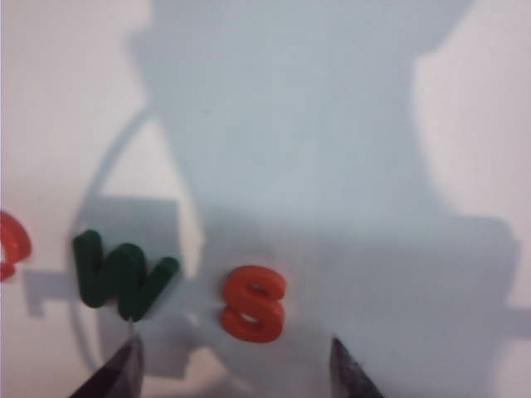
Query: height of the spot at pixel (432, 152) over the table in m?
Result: It's 0.00 m up.
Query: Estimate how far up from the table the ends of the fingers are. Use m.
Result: I'd estimate 0.03 m.
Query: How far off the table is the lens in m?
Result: The camera is at 0.11 m.
